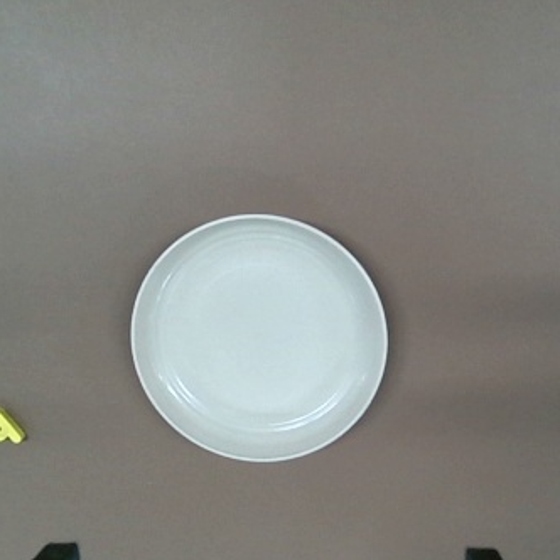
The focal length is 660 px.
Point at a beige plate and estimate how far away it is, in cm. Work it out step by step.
Position in the image: (260, 339)
Edges: (130, 338), (388, 338)
Apparent size = 388 - 130 = 258 px
Physical size ≈ 20.2 cm
Distance from the camera = focal length · physical size / apparent size = 660 · 20.2 / 258 = 51.7 cm
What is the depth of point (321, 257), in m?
0.504
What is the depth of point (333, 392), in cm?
53.5
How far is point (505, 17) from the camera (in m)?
0.467
